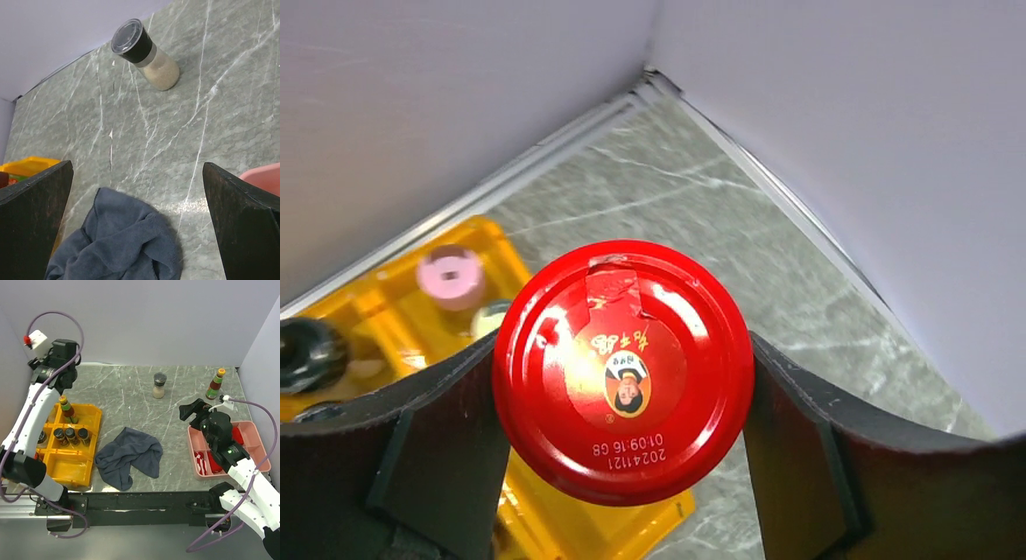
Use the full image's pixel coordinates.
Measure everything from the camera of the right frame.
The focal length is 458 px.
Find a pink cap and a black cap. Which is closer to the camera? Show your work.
Pink cap: at (453, 275), depth ≈ 36.3 cm
Black cap: at (303, 357), depth ≈ 31.5 cm
Comparison: 31.5 < 36.3
Answer: black cap
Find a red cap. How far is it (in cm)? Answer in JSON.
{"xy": [624, 368], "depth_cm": 10.9}
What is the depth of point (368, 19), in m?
0.300
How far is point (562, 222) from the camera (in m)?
0.514
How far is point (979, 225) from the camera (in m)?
0.416
